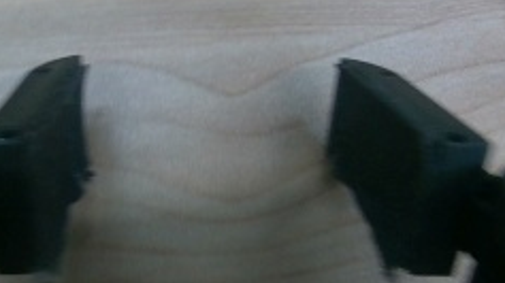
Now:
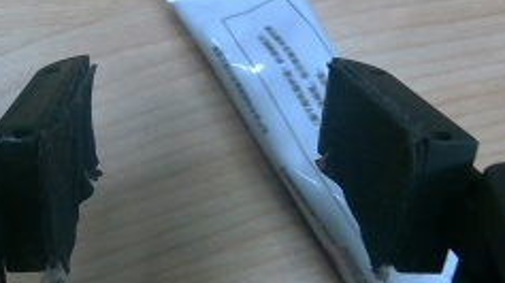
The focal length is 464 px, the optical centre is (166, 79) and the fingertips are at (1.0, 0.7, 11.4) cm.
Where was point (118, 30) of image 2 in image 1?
[470, 37]
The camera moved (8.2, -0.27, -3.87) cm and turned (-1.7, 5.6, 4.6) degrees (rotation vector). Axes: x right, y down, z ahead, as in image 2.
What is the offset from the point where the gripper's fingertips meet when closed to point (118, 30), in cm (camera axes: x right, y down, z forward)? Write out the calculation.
Same point in image 1: (470, 37)
Lens distortion: small
Corrected for the turn = (470, 37) rotated by (1.7, -5.6, -4.6) degrees = (405, 5)
Shift in x = 405 - 118 = 287 px
Pixels from centre = 405 - 166 = 239 px
Depth = (focal length · move right - pixels from centre · move ahead) / shift = (464 · 8.2 - 239 · (-3.87)) / 287 = (3804.8 - (-924.93)) / 287 = 4729.73 / 287 = 16.5 cm
Right of the camera = (x - centre x) · depth / focal length = (118 - 166) · 16.5 / 464 = -1.7 cm
Down from the camera = (y - centre y) · depth / focal length = (30 - 79) · 16.5 / 464 = -1.7 cm
From the fingertips = (right, down, depth) - fingertips = (-1.7, -1.7, 16.5) - (1.0, 0.7, 11.4) = (-2.7, -2.4, 5.1) cm
Is that point where the fingertips would close? no
